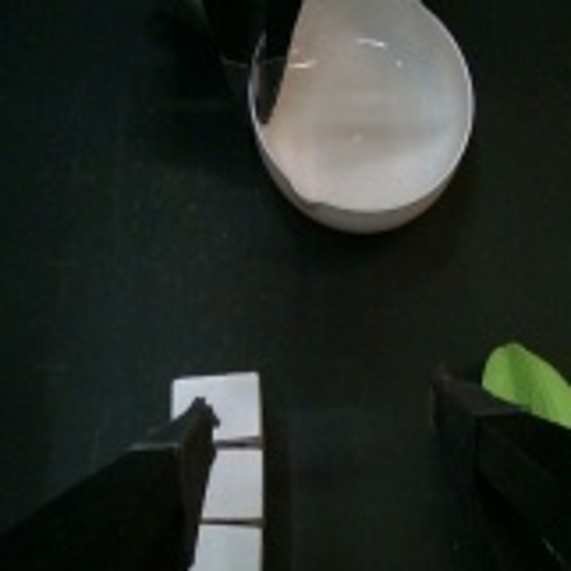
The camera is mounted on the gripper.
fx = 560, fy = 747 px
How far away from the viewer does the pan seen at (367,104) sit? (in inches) 11.8 in.
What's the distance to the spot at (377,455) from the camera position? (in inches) 9.7 in.
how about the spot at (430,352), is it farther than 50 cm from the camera No.
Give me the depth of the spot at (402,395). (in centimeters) 25.4 cm.
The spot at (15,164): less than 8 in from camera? No.
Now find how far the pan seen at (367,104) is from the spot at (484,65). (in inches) 2.9 in.
